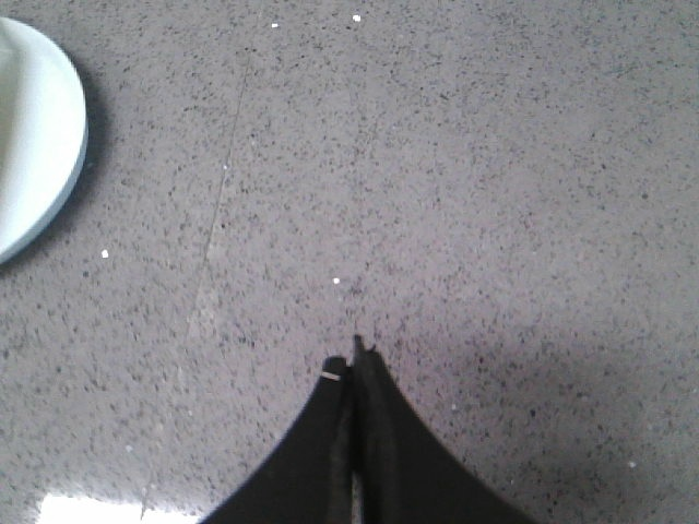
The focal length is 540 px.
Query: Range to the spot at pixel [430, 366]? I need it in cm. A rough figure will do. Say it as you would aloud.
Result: Twenty-seven centimetres
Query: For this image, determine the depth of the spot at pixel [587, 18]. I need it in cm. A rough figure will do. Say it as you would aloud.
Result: Thirty-five centimetres
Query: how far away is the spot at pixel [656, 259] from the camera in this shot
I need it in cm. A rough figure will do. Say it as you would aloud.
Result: Twenty-nine centimetres
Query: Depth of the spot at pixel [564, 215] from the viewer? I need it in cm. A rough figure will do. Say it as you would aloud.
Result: Thirty centimetres
